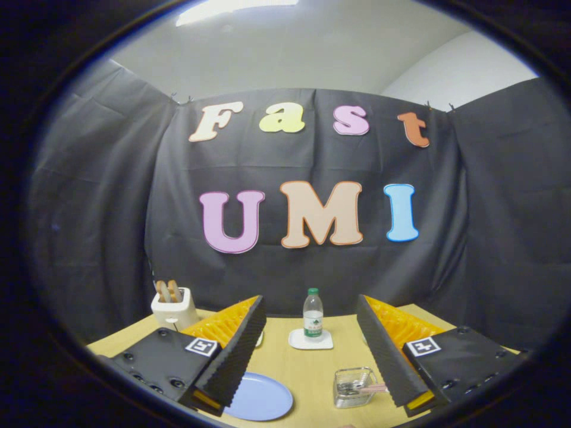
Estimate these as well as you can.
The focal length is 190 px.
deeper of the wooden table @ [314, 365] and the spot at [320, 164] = spot at [320, 164]
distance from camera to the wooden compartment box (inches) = No wooden compartment box in this image
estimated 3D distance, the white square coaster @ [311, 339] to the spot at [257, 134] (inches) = 37.6
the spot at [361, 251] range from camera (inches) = 28.3
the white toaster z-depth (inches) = 16.7
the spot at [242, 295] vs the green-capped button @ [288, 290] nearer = Not found
